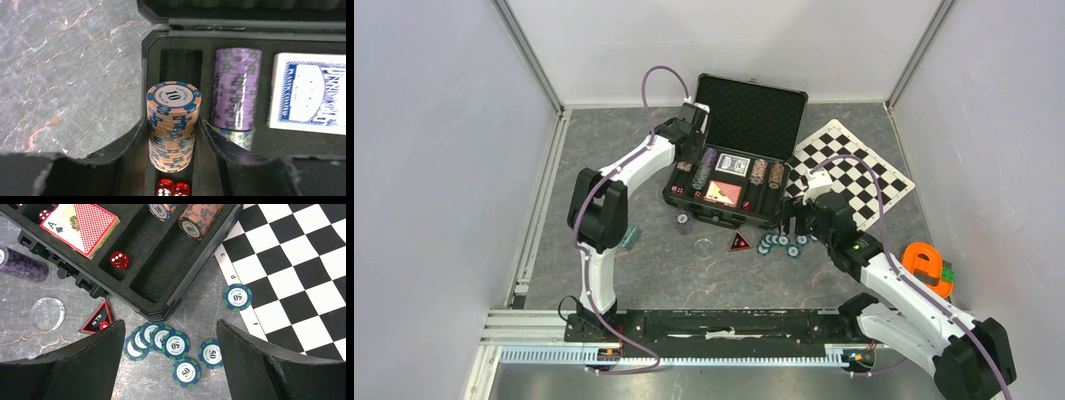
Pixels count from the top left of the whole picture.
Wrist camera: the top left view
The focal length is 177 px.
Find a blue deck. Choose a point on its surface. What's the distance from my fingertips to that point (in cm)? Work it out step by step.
Where the fingertips would meet: at (173, 120), depth ≈ 14.9 cm
Blue deck: at (308, 98), depth ≈ 14.8 cm
Forward = object depth − fingertip depth = 14.8 − 14.9 = -0.1 cm
Right of the fingertips ≈ 11.4 cm
Down from the fingertips ≈ -1.9 cm
Straight-line distance = √(forward² + right² + down²) = √((-0.1)² + 11.4² + (-1.9)²) = 11.6 cm
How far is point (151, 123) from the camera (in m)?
0.121
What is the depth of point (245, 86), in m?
0.144
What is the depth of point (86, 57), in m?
0.233
